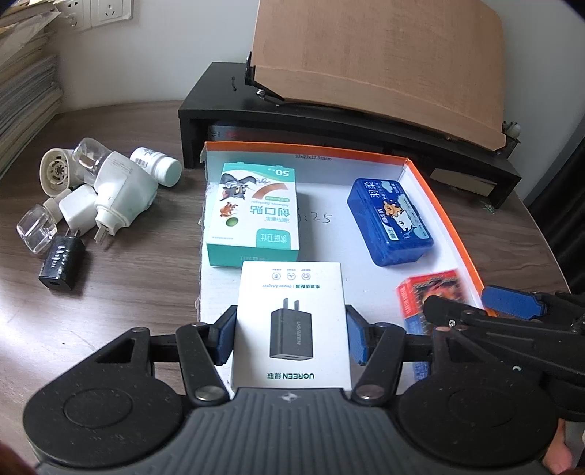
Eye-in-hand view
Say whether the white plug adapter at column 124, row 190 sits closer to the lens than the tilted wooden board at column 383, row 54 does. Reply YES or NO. YES
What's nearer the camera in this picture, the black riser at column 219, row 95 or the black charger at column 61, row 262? the black charger
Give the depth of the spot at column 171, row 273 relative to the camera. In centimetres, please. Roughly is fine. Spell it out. twenty-one centimetres
